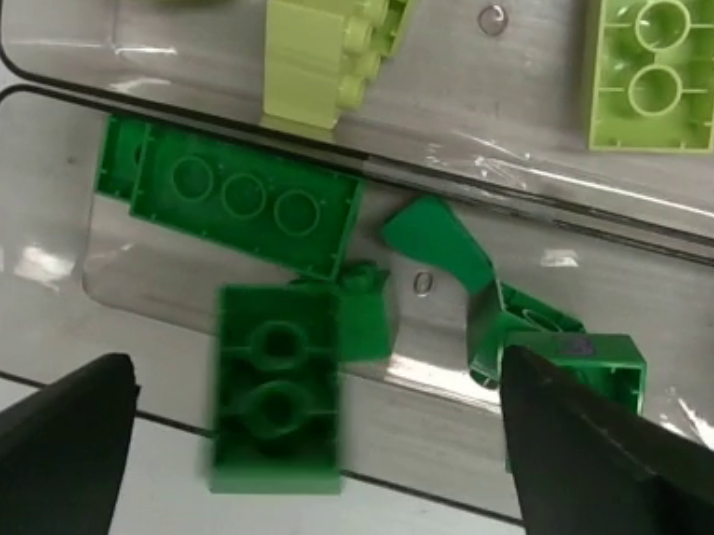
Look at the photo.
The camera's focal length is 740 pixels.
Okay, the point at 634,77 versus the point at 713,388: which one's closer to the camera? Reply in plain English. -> The point at 634,77 is in front.
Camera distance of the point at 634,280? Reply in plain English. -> The camera is 22.5 cm from the point at 634,280.
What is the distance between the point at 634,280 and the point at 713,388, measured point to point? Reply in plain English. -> Roughly 4.4 cm.
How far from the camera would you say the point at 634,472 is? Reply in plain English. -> I'd say 8.3 cm.
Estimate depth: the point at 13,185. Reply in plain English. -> That's 18.8 cm.
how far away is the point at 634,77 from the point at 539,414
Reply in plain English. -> ~10.9 cm
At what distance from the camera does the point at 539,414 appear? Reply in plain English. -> Its depth is about 11.9 cm.
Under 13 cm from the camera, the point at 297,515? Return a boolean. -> False
